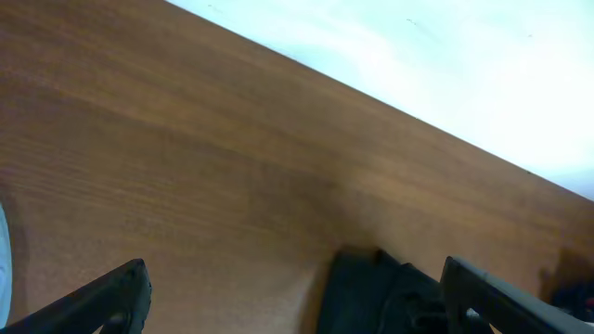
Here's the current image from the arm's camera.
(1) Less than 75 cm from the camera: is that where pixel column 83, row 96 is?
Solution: yes
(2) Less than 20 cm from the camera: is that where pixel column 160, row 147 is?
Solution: no
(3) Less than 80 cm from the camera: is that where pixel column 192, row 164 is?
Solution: yes
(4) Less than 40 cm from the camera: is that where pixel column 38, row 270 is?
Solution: yes
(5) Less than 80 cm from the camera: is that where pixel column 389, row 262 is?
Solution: yes
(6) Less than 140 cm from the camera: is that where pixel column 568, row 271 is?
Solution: yes
